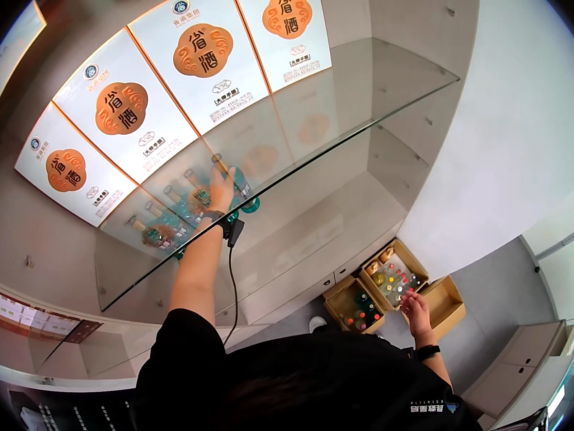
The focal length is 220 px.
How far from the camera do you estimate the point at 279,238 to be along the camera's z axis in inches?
40.16

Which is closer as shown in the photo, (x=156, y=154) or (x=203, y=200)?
(x=156, y=154)

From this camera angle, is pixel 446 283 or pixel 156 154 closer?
pixel 156 154

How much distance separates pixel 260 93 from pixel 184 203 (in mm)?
381

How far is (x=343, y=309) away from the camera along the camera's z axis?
144.5 centimetres

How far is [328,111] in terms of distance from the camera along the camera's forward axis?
21.86 inches

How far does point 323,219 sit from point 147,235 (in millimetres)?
855

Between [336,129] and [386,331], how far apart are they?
136.5 centimetres

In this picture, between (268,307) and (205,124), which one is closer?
(205,124)

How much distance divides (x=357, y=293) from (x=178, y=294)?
1.291 metres

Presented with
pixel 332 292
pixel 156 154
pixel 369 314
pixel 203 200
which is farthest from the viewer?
pixel 332 292

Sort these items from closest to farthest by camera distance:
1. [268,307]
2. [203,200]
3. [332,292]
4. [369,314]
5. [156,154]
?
[156,154] < [203,200] < [268,307] < [369,314] < [332,292]

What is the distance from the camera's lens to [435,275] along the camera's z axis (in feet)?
4.088

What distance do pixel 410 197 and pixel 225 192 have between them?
875 mm

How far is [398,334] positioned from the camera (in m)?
1.270

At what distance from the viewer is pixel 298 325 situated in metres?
1.468

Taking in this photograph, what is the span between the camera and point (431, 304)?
4.267 ft

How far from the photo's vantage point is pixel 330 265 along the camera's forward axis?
1054 millimetres

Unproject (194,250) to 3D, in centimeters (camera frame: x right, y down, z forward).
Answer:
(-19.0, 7.2, 42.2)

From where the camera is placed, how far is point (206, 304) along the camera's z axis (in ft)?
1.146

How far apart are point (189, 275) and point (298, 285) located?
74.2 cm

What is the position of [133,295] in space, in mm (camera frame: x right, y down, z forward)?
(-374, 192, 413)

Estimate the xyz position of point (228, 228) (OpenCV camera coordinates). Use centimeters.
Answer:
(-14.4, 3.3, 53.2)
